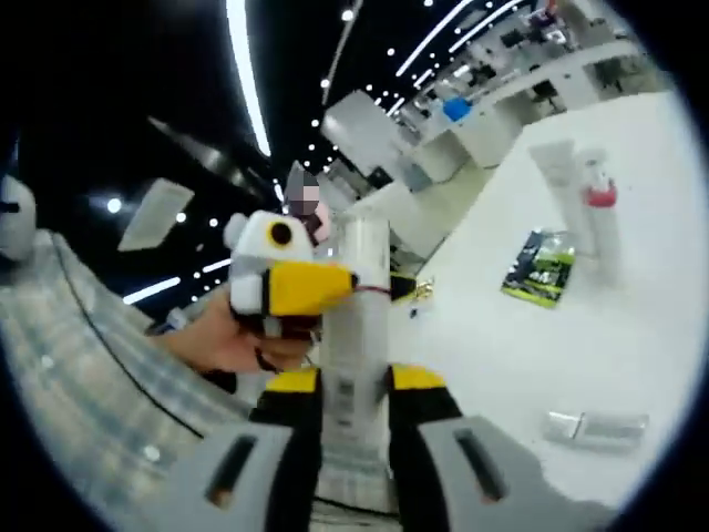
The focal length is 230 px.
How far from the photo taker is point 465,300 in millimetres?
381

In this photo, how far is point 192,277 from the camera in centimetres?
441.9

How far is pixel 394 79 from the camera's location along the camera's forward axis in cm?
419.4

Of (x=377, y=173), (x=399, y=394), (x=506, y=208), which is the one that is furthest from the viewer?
(x=377, y=173)

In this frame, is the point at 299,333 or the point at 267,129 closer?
the point at 299,333

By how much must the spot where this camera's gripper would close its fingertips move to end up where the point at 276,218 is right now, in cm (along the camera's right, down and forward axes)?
(-8.5, -9.8, 7.8)

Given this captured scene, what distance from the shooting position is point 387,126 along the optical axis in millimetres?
4042

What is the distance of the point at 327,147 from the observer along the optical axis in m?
5.013

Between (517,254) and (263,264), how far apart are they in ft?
1.319

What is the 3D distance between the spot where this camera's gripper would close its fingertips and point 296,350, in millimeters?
106

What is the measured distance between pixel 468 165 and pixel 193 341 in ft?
12.876

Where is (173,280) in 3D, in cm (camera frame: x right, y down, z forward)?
(-389.6, 35.4, 385.5)

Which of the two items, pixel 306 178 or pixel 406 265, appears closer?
pixel 306 178

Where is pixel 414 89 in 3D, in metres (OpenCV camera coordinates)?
(1.439, -4.220, 4.282)

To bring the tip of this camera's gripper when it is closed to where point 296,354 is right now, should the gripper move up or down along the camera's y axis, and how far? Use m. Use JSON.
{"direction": "down", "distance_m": 0.030}

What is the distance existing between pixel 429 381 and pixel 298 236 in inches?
6.54

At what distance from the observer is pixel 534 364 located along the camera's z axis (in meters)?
0.196

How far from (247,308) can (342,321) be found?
67 millimetres

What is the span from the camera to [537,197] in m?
0.380

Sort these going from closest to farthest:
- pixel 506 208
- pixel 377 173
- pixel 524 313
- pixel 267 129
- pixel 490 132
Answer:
1. pixel 524 313
2. pixel 506 208
3. pixel 490 132
4. pixel 267 129
5. pixel 377 173

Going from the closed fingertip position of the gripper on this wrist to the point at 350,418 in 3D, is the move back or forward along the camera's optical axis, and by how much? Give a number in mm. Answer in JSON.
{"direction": "back", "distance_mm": 33}

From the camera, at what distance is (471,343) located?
12.00 inches

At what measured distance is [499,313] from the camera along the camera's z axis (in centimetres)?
29.9

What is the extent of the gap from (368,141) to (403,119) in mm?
1303

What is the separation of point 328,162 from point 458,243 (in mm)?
5335

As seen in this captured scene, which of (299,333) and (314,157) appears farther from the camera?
(314,157)

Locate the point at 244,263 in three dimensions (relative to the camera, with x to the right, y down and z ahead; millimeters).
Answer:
(-95, -1, 184)
